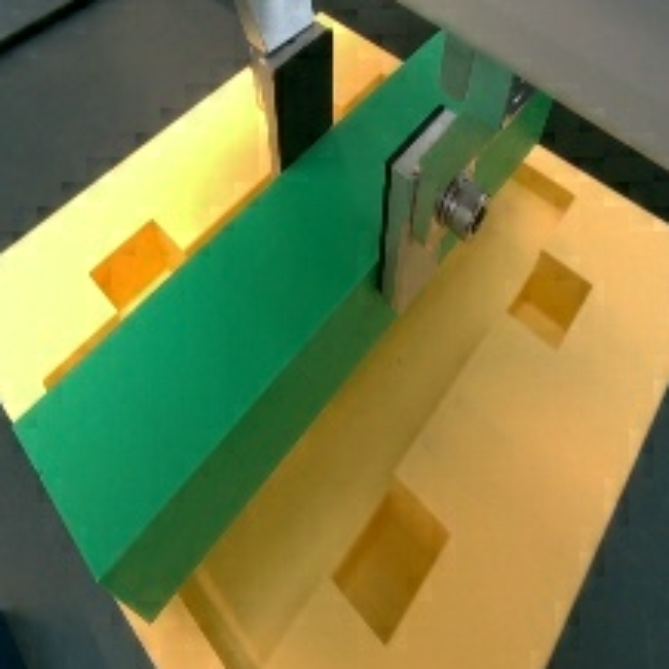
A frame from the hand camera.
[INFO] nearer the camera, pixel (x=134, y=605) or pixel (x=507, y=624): pixel (x=134, y=605)
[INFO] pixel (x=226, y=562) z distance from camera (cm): 16
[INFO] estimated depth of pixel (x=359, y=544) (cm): 17
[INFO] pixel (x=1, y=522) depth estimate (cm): 20
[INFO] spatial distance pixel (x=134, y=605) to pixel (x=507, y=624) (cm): 10
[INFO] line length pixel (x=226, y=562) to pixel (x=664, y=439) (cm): 20
